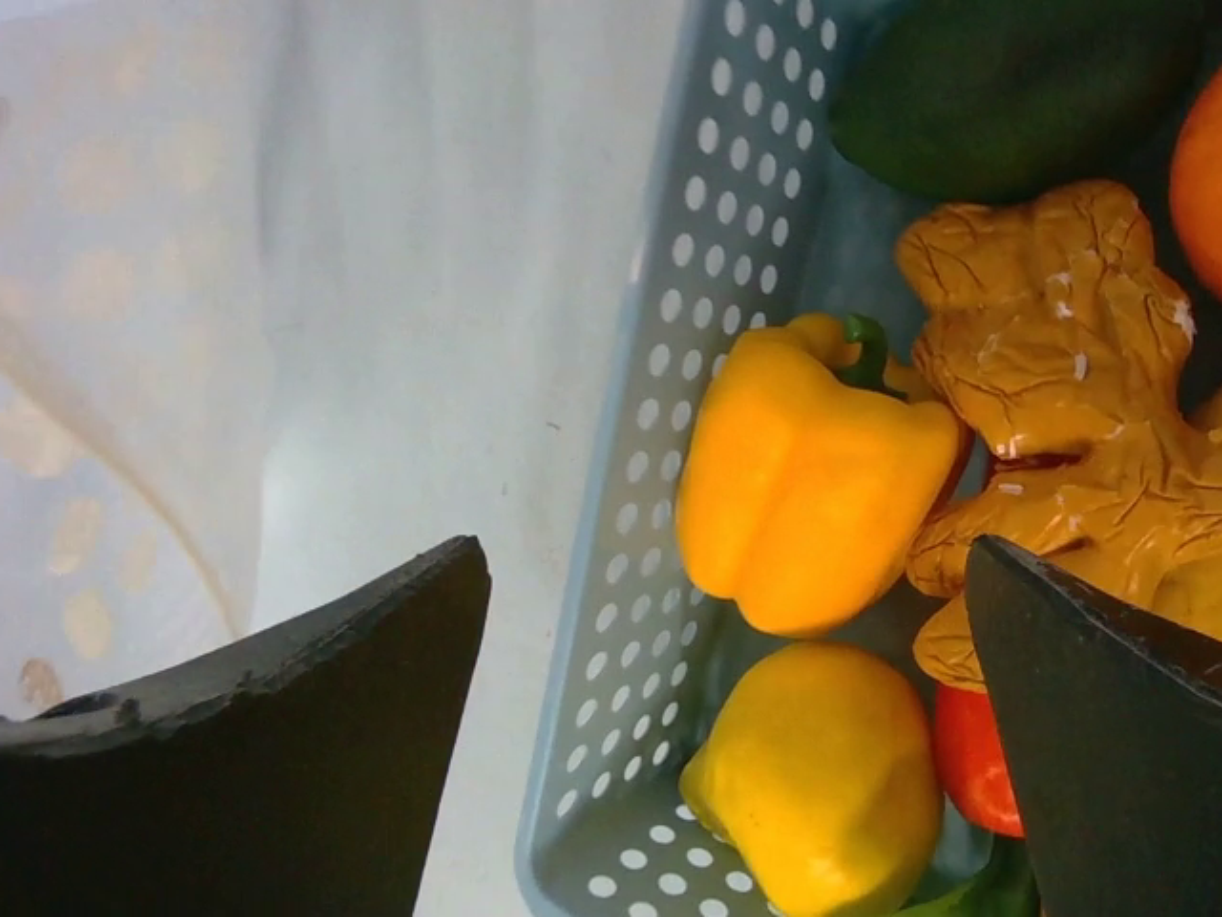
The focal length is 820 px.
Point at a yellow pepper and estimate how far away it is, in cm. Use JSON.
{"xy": [825, 453], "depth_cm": 19.8}
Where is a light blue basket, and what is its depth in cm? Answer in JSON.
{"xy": [774, 228], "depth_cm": 24.9}
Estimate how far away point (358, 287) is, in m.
0.38
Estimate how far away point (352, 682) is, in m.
0.10
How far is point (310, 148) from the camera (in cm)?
39.8
